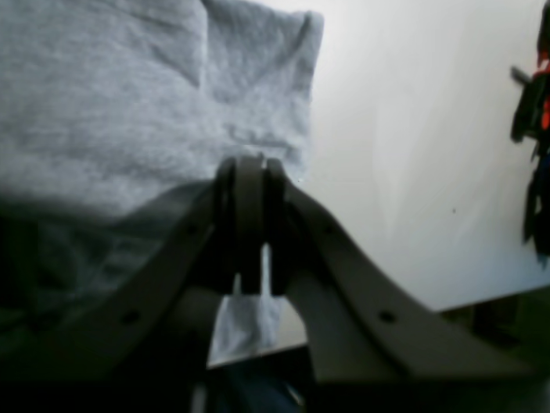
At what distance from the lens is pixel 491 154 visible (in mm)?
422

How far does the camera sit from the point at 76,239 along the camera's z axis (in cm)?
13.6

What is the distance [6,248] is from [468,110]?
433 millimetres

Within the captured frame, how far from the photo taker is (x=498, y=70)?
1.330ft

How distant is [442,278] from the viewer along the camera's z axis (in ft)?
1.259

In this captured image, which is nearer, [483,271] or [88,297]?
[88,297]

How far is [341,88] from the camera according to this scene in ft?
0.818

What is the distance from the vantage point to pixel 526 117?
42.8 cm

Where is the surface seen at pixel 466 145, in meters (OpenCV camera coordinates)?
(0.223, -0.071, 0.381)

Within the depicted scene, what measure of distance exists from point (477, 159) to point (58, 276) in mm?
443

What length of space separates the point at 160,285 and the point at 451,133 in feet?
1.240

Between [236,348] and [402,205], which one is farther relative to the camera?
[402,205]

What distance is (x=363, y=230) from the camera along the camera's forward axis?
0.287 metres

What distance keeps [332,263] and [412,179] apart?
28.4 cm

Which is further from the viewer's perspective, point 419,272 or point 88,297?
point 419,272

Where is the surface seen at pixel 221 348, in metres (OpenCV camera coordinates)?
(-0.036, 0.095, 0.211)

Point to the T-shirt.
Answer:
[33, 100]

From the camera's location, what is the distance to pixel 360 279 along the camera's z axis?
6.7cm
